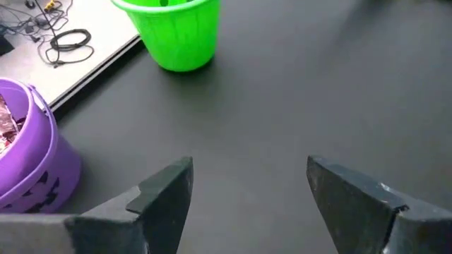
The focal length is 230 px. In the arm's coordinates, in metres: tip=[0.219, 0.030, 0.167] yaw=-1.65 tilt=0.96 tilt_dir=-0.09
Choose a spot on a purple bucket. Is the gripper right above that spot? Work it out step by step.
Purple bucket: pixel (28, 155)
Spot straight below the gripper: (235, 237)
Offset right in the image ≈ -0.196 m
Offset up in the image ≈ 0.055 m
Image right, in the arm's axes = (cos(yaw), sin(yaw)) = (cos(-1.65), sin(-1.65)) = (-0.079, -0.997)
Image up, in the arm's axes = (-sin(yaw), cos(yaw)) = (0.997, -0.079)
Move = offset right * image right + offset up * image up = -0.196 * (-0.079, -0.997) + 0.055 * (0.997, -0.079) = (0.070, 0.191) m
New position = tip + move = (0.219, 0.030) + (0.070, 0.191) = (0.289, 0.221) m
Length of the move = sqrt(0.070^2 + 0.191^2) = 0.203 m
Lined up (within 0.02 m)? 0.203 >= 0.02, so no
